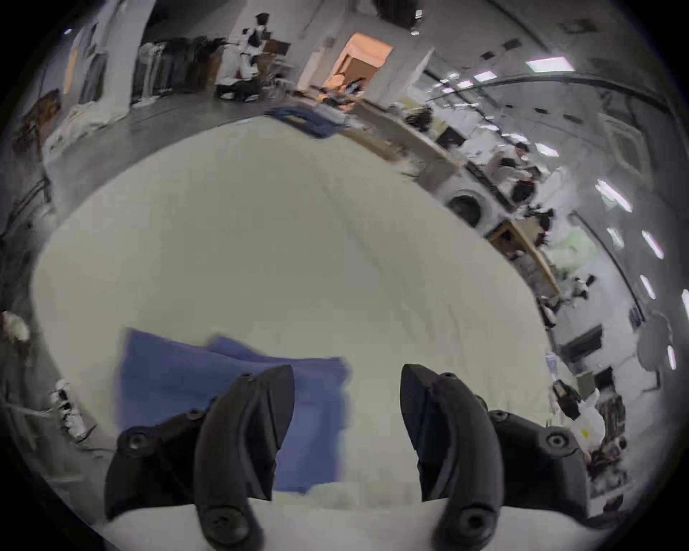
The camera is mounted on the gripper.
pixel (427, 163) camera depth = 1.36 meters.
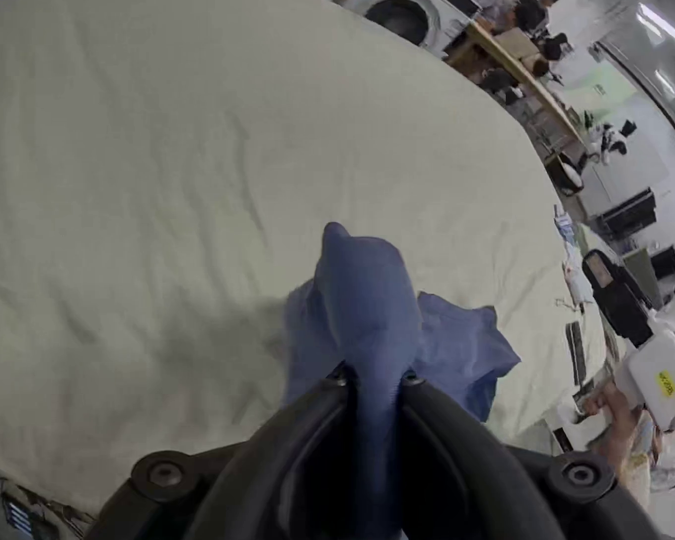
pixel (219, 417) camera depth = 0.20 meters.
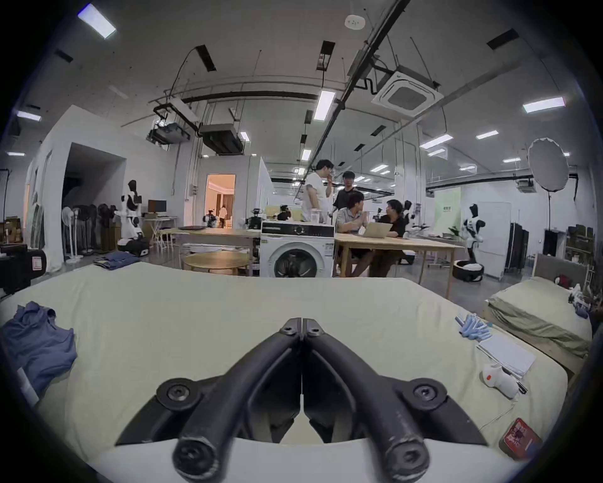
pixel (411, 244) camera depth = 1.49 meters.
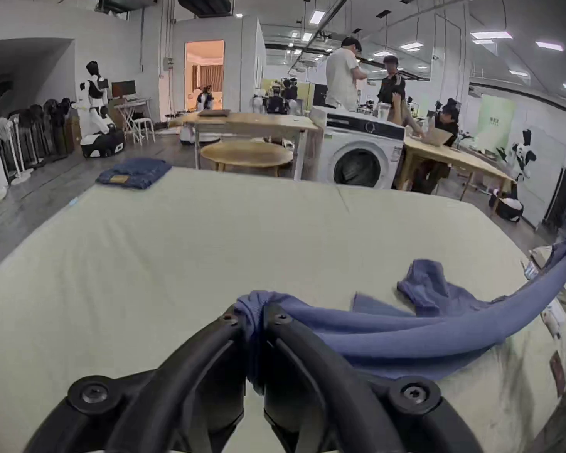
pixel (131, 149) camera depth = 2.88 meters.
